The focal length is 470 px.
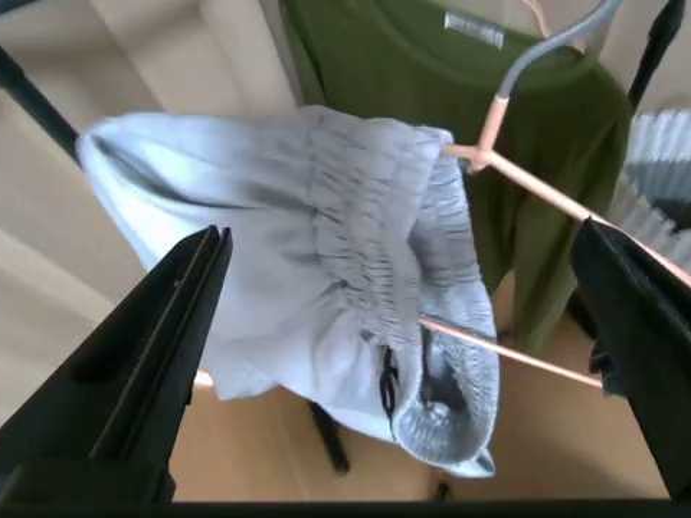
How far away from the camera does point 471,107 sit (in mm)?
518

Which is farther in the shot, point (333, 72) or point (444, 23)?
point (333, 72)

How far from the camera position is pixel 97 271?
2.699 feet

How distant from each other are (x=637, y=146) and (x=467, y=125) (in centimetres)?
70.5

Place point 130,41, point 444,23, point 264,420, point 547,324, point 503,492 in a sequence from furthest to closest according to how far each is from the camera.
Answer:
1. point 264,420
2. point 503,492
3. point 547,324
4. point 130,41
5. point 444,23

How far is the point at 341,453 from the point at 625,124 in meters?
1.014

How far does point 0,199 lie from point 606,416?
124.6cm

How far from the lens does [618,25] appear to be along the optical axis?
32.18 inches

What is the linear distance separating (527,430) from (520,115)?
2.914 feet

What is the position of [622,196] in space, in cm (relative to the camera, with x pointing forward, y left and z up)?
(90.4, -53.7, 12.2)

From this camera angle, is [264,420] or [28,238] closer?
[28,238]

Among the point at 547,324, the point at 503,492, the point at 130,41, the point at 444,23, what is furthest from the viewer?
the point at 503,492

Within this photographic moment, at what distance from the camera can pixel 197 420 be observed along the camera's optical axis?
4.318ft

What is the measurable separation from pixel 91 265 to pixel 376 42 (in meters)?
0.588

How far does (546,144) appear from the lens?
1.602ft

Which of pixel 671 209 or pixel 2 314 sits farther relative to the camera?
pixel 671 209

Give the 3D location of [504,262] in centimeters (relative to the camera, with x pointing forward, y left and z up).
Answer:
(74.1, -24.8, -0.5)

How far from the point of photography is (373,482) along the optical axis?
1146mm

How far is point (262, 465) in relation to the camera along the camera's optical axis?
4.015ft

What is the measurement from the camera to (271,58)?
0.567 metres

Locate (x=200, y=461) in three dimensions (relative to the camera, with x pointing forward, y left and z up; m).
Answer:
(1.268, 0.381, -0.532)

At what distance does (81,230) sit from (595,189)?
2.404 ft

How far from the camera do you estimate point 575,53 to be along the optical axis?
398 mm
